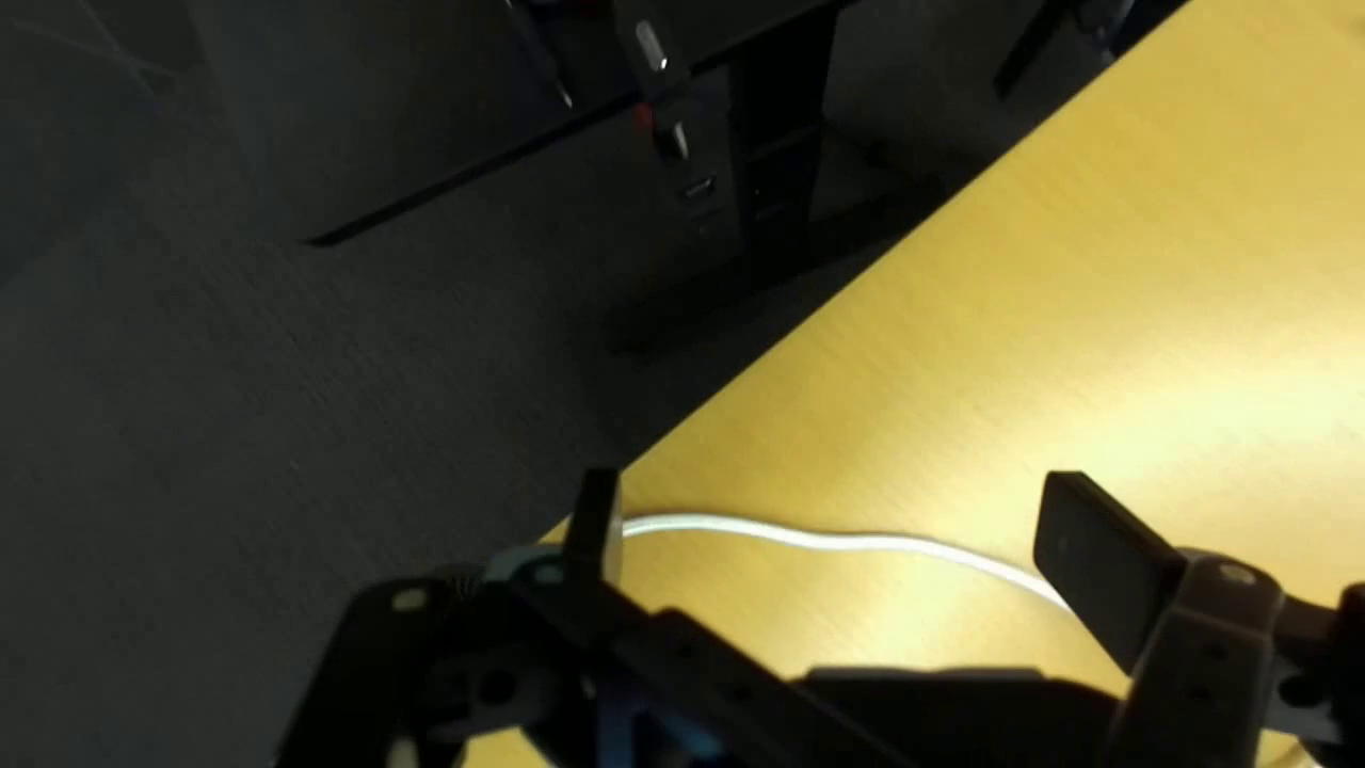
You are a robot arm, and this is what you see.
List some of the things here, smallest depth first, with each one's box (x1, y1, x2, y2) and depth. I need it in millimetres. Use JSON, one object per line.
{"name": "white cable", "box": [623, 512, 1070, 612], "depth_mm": 312}
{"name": "black desk", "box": [191, 0, 833, 242], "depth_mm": 348}

